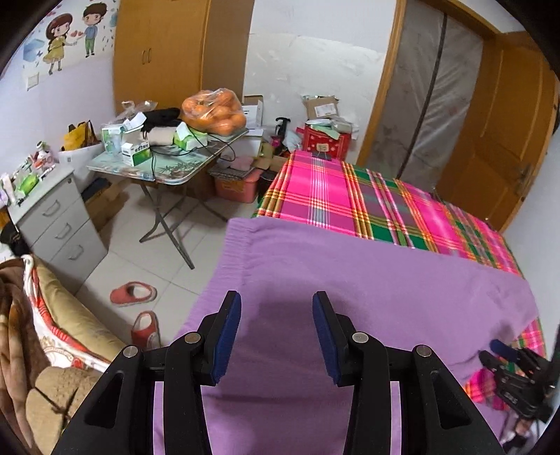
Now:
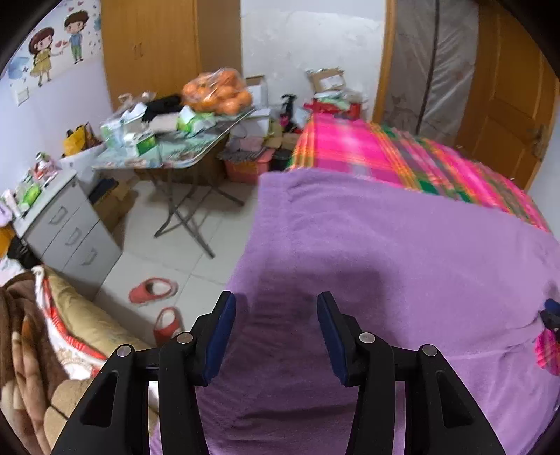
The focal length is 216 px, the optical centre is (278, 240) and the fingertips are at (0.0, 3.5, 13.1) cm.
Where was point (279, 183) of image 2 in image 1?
[242, 228]
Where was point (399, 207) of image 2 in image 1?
[345, 253]
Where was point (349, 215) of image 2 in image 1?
[296, 258]
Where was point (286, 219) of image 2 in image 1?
[243, 259]
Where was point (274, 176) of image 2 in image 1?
[239, 221]
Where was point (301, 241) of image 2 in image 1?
[252, 279]
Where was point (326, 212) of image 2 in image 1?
[277, 256]
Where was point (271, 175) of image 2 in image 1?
[237, 220]
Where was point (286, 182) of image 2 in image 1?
[248, 228]
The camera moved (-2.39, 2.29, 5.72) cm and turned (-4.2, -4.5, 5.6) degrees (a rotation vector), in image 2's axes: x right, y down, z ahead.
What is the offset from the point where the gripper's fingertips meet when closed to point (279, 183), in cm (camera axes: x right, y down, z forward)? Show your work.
Same point in image 1: (242, 228)
Lens distortion: small
Without the rotation = (242, 228) rotated by (4.2, 4.5, -5.6) degrees = (257, 215)
Shift in y = 215 − 183 = 32 px
Pixels from centre = 215 − 240 = -25 px
Depth = (focal length × move down − pixels from centre × move ahead) ÷ shift = (216 × 2.29 − (-25) × 5.72) ÷ 32 = (494.64 − (-143)) ÷ 32 = 637.64 ÷ 32 = 19.9 cm
Right of the camera = (x − centre x) × depth ÷ focal length = (279 − 278) × 19.9 ÷ 216 = 0.1 cm
Down from the camera = (y − centre y) × depth ÷ focal length = (183 − 240) × 19.9 ÷ 216 = -5.3 cm
From the fingertips = (right, down, depth) − fingertips = (0.1, -5.3, 19.9) − (0.0, 3.5, 13.1) = (0.1, -8.8, 6.8) cm
Is that point where the fingertips would close? no
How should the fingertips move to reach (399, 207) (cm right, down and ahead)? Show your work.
Same point in image 1: (345, 253)
Lens distortion: too large to triangulate
Depth ≈ 19.8 cm
Right of the camera ≈ 12.5 cm
Down from the camera ≈ -3.4 cm
From the fingertips = (right, down, depth) − fingertips = (12.5, -3.4, 19.8) − (0.0, 3.5, 13.1) = (12.5, -6.9, 6.7) cm
Is that point where the fingertips would close? no
